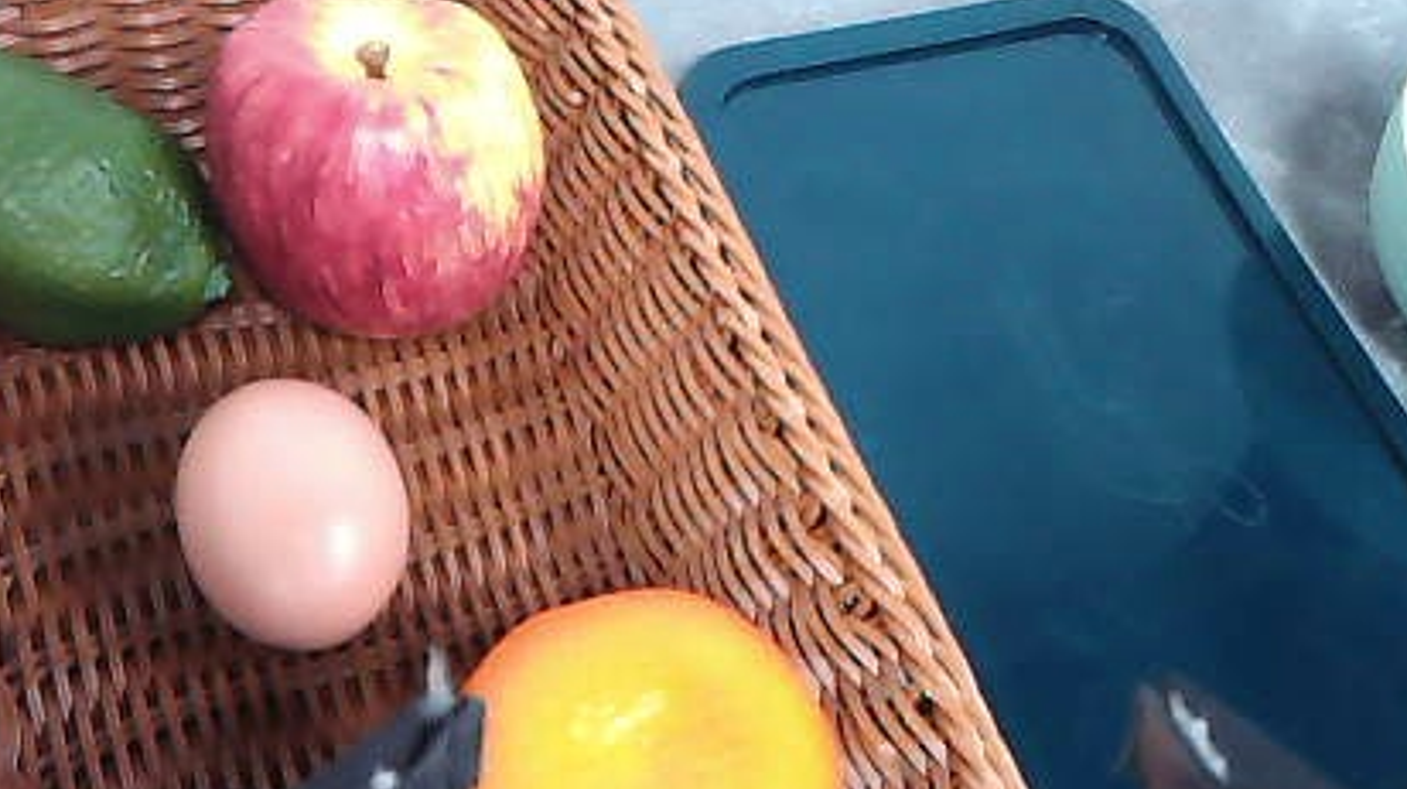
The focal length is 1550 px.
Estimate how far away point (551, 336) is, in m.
0.381
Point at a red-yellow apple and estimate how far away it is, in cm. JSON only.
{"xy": [373, 114], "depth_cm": 31.6}
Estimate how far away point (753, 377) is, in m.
0.332
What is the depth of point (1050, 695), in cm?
37.4
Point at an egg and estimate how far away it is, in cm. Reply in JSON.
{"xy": [288, 500], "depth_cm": 30.1}
